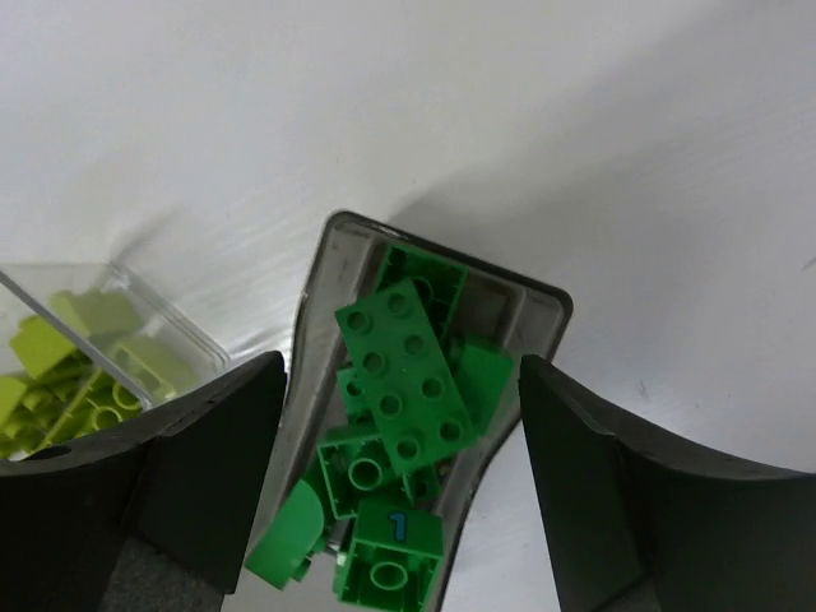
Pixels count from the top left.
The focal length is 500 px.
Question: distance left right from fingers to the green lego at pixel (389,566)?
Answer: Left 0.5 cm

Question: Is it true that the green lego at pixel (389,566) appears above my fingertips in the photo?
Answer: No

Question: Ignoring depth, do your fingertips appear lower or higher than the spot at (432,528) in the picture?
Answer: Higher

